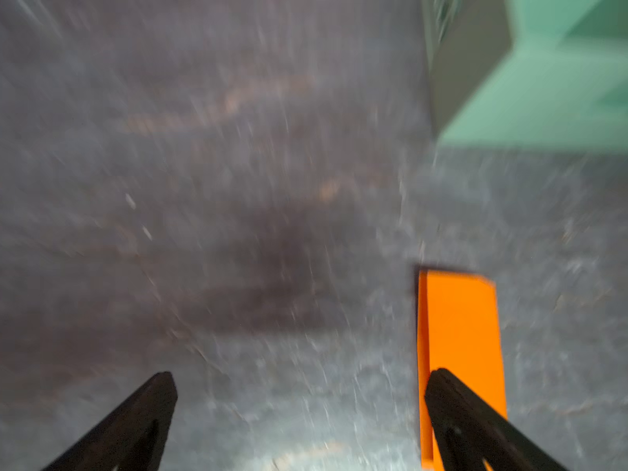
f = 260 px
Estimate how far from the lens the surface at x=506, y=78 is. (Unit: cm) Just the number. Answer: 17.7
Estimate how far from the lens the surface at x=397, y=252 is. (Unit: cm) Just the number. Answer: 21.0
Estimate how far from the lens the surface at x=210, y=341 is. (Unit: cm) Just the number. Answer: 18.4
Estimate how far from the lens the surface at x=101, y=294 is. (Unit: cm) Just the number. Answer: 18.5
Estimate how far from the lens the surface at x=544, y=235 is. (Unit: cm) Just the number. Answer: 22.3
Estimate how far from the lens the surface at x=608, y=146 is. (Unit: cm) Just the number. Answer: 24.7
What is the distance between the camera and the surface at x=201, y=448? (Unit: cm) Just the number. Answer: 16.9
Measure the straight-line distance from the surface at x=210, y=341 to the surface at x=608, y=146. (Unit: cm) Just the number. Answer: 36.9
